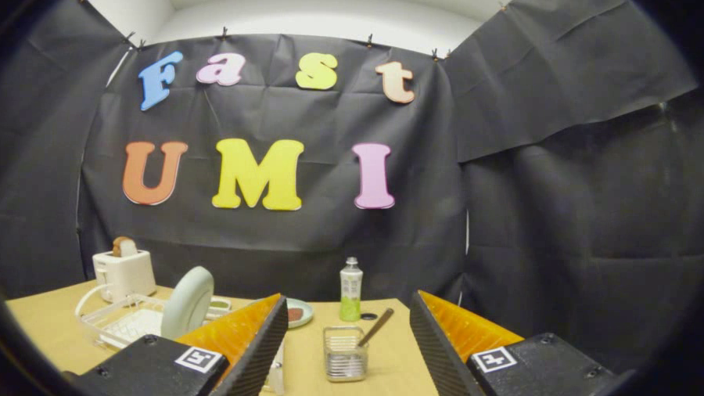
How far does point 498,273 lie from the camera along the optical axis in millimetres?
778

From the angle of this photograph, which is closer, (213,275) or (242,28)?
(213,275)

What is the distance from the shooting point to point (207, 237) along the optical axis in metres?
0.837

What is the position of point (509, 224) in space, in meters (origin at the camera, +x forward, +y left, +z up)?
(0.763, -0.558, -0.107)

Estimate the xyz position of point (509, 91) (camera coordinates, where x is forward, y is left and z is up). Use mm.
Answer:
(727, -594, 461)

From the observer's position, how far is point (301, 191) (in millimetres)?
945

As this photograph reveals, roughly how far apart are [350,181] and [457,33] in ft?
4.959

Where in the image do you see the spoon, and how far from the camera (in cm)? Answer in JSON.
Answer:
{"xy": [378, 326], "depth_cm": 35.0}

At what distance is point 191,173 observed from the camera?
33.74 inches

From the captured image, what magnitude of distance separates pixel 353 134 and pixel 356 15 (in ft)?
3.435

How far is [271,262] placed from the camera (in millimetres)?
867

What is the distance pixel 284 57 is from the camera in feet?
3.338

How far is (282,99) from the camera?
0.990 metres

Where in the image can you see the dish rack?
(114,322)

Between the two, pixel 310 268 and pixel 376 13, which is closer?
pixel 310 268

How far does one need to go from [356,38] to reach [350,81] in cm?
39.8

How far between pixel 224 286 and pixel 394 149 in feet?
3.062

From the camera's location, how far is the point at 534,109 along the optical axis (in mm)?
627

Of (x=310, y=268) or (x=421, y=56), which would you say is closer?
(x=310, y=268)
